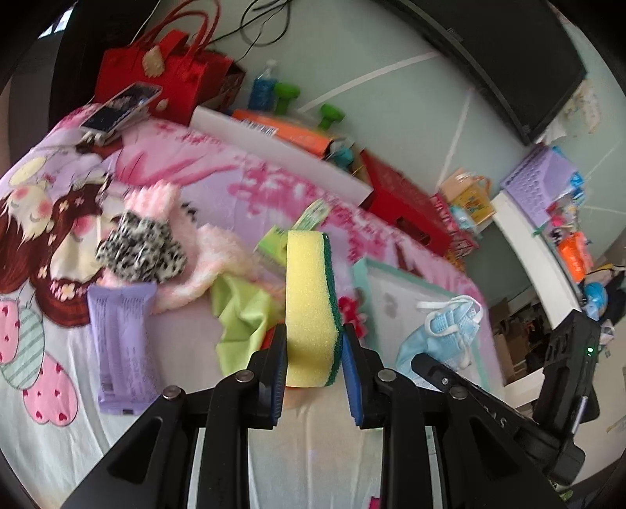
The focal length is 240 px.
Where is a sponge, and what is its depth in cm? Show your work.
Pixel: (312, 311)
Edge pixels: (285, 308), (338, 308)
Size in pixels = 338 - 285 = 53 px
Physical size ~ 2.8 cm
Depth = focal length * physical size / size in pixels = 240 * 2.8 / 53 = 12.7 cm
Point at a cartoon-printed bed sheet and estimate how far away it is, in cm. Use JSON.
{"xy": [246, 200], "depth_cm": 31.7}
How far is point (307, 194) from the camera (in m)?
0.413
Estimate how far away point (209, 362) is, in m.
0.177
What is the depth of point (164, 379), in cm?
14.7
